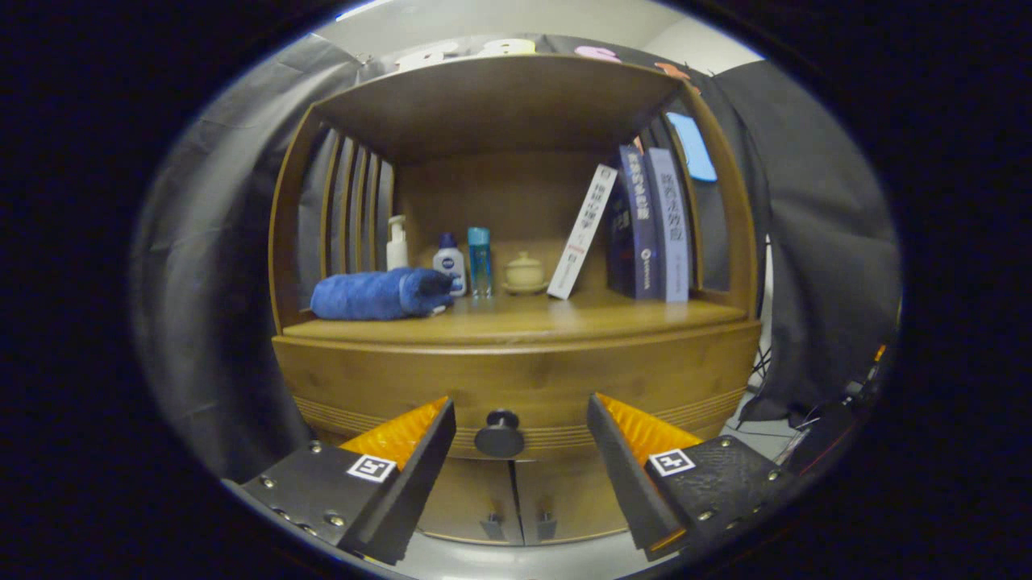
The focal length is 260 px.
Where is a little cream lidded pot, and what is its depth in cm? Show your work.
Pixel: (524, 272)
Edge pixels: (505, 273), (544, 273)
Span in the image = 544 - 505 = 39 px
True span ≈ 6.7 cm
Distance = focal length · true span / span in the image = 260 · 6.7 / 39 = 44.7 cm
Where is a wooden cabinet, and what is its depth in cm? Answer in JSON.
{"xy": [516, 379], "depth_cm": 19.7}
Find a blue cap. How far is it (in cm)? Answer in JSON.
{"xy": [447, 240], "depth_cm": 47.3}
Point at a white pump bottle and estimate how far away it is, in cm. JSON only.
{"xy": [396, 243], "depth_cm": 44.9}
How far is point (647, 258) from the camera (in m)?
0.34
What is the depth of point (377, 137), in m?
0.34
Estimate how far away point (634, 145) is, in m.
0.42
